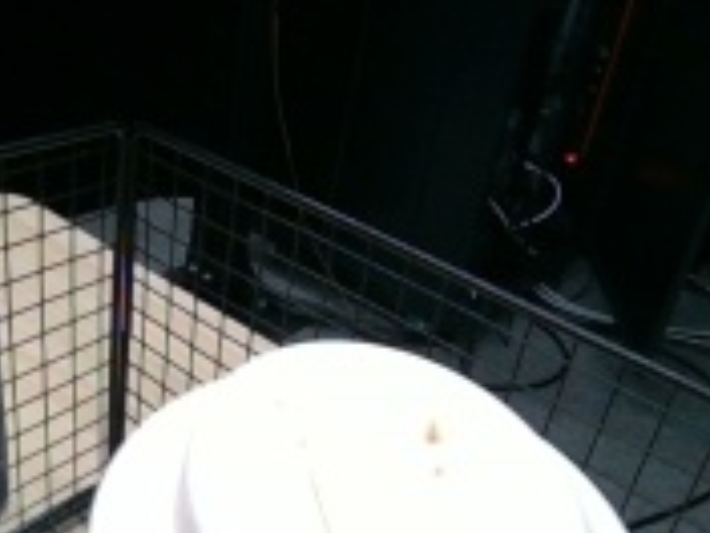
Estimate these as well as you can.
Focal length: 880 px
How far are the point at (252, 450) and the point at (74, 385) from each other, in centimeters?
roughly 31.7 cm
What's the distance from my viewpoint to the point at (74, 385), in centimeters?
roughly 42.1 cm
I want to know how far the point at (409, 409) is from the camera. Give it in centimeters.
roughly 14.6 cm
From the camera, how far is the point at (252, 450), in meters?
roughly 0.131 m
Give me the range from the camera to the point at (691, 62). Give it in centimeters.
roughly 147.5 cm
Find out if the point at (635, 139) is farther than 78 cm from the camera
yes
